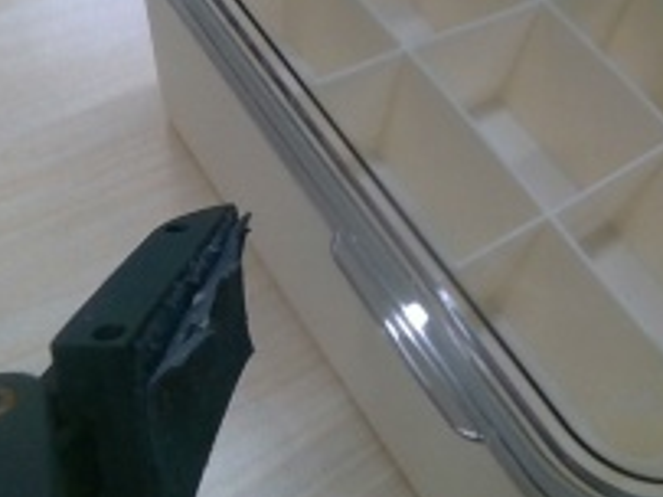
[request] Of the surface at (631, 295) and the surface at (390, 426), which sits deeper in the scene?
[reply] the surface at (631, 295)
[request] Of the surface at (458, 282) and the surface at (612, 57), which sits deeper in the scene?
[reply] the surface at (612, 57)
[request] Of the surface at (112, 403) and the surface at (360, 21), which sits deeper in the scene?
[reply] the surface at (360, 21)
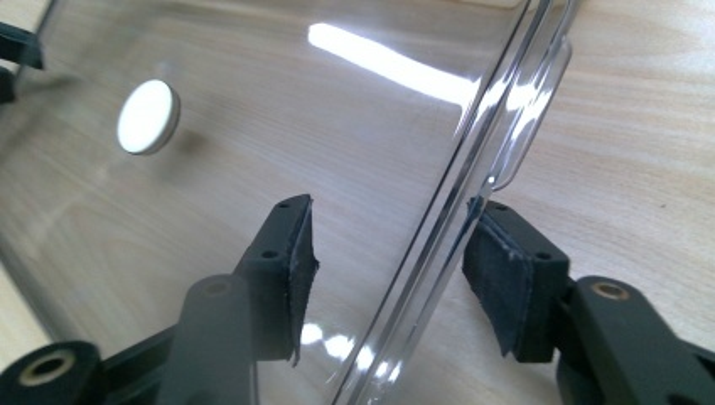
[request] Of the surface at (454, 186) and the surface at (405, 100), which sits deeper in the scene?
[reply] the surface at (405, 100)
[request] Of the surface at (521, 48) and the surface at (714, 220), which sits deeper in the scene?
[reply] the surface at (521, 48)
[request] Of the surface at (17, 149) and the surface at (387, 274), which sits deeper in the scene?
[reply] the surface at (17, 149)
